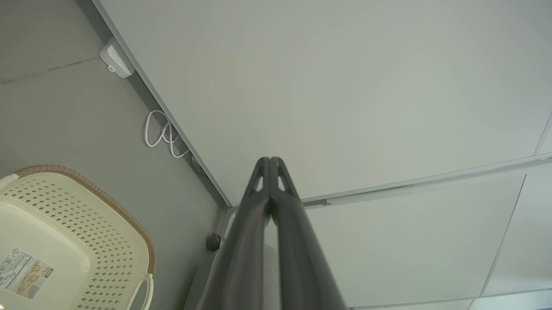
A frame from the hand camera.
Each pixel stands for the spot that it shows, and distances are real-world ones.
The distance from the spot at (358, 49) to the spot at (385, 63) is 0.088 m.
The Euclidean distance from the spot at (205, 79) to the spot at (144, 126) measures 0.260 m.
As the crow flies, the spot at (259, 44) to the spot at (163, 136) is 0.463 m.
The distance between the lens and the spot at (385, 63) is 0.567 m.
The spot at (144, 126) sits 0.676 m from the camera.
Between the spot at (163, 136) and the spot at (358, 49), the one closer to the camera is the spot at (358, 49).
